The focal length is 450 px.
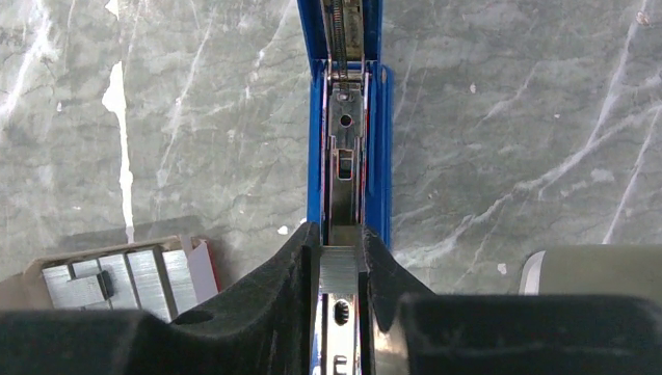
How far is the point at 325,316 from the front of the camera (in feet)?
0.532

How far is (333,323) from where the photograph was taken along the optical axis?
6.41 inches

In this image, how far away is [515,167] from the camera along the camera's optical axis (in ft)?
0.584

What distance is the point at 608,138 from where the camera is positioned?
0.562 ft

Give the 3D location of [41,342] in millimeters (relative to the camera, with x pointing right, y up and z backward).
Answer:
(-21, -11, -34)

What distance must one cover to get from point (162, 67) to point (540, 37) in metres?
0.154

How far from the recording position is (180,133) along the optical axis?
195 millimetres

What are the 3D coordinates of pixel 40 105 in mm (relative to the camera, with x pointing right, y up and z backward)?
(-127, 36, -202)

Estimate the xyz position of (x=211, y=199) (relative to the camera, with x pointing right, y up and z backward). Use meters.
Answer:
(-0.051, -0.005, -0.198)

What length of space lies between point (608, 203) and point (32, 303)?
0.256 metres

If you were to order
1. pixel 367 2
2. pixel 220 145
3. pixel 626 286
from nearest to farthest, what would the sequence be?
1. pixel 626 286
2. pixel 367 2
3. pixel 220 145

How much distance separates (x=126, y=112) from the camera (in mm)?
197

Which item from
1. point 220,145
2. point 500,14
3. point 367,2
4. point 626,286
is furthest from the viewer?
point 220,145

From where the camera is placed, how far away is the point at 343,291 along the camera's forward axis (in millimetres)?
161

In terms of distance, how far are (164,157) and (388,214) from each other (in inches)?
3.90

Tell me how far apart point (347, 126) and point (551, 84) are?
8.4 cm

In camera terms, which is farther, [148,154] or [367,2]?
[148,154]

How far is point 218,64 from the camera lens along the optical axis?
188mm

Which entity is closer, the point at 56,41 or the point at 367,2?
the point at 367,2

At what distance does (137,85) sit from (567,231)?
189 millimetres

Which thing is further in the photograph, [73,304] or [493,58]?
[73,304]

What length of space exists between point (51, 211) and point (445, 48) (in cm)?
18.6

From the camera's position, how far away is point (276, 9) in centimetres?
18.1
